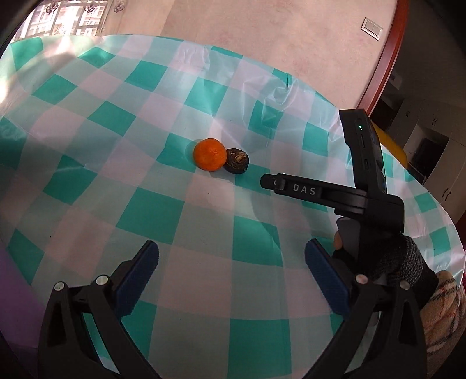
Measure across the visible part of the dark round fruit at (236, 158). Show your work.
Real size ~ 3.7 cm
Edges: (234, 173), (238, 149)
Size in pixels = sqrt((238 - 234)**2 + (173 - 149)**2) = 24 px
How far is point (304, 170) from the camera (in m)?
0.30
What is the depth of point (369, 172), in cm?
11.8
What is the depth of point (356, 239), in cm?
13.8
